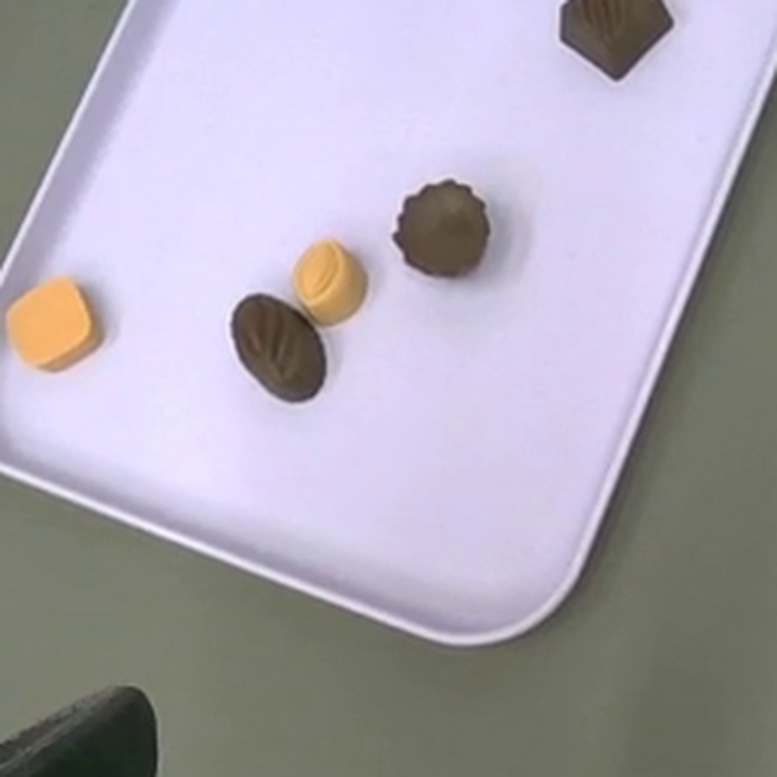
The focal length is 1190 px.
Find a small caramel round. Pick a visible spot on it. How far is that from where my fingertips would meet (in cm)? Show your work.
Where the fingertips would meet: pixel (502, 712), depth ~ 14.9 cm
Small caramel round: pixel (334, 285), depth ~ 36.4 cm
Ahead = object depth - fingertip depth = 36.4 - 14.9 = 21.5 cm
Right of the fingertips ~ -5.7 cm
Down from the fingertips ~ -10.2 cm
Distance = sqrt(ahead**2 + right**2 + down**2) = sqrt(21.5**2 + (-5.7)**2 + (-10.2)**2) = 24.5 cm
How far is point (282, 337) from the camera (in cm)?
36.4
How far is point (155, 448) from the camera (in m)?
0.380
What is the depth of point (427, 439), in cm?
36.2
